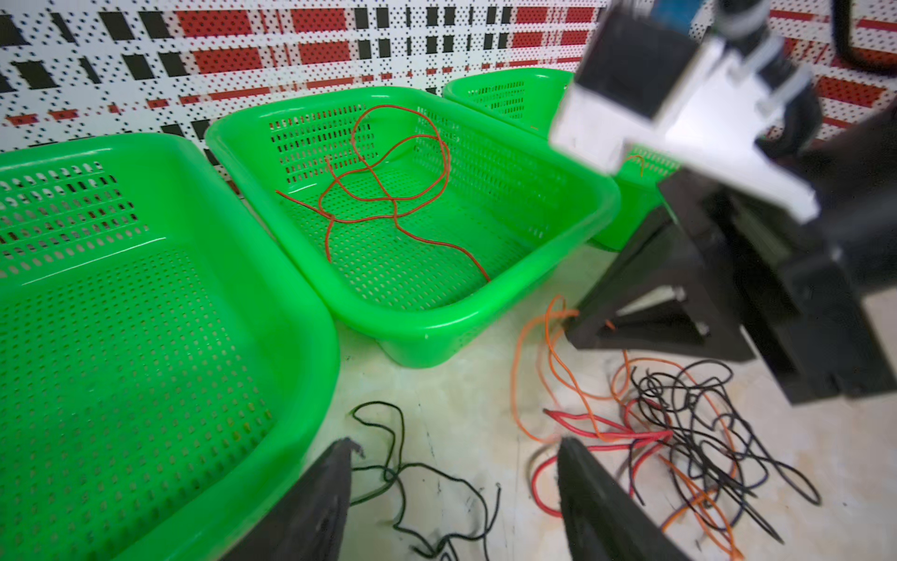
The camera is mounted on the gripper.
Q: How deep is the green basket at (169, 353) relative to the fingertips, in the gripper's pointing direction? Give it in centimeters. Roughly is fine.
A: 14 centimeters forward.
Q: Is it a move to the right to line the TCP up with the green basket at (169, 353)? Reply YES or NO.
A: NO
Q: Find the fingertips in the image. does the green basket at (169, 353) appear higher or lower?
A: Higher.
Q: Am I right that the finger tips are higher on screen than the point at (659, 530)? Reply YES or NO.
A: YES.
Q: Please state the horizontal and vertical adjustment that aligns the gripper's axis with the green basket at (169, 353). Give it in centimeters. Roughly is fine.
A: 22 centimeters left, then 7 centimeters down.
